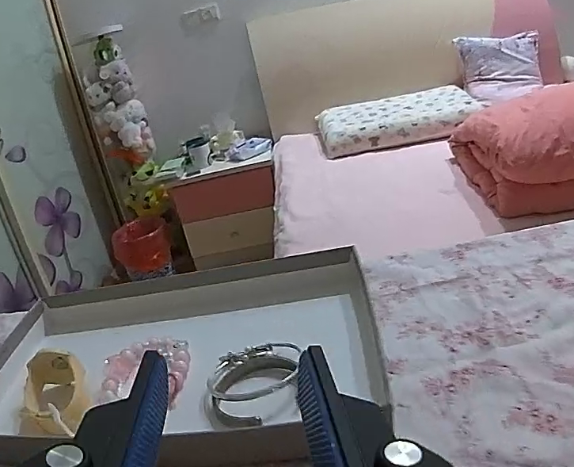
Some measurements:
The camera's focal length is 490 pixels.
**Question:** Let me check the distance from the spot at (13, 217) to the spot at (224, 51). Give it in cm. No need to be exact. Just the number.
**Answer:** 121

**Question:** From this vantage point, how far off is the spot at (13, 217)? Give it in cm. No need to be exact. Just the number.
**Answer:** 154

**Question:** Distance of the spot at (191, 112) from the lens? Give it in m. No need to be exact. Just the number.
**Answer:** 2.25

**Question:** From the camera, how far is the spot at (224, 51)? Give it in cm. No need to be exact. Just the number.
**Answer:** 215

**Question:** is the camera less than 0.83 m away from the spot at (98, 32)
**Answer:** no

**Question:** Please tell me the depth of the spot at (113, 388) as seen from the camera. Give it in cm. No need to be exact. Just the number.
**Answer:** 34

